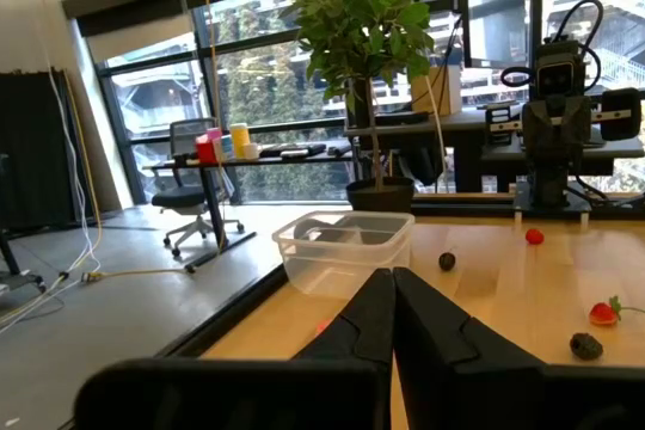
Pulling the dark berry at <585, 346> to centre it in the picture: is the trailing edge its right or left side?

right

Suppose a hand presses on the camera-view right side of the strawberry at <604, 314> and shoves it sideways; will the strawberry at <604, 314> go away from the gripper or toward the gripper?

toward the gripper

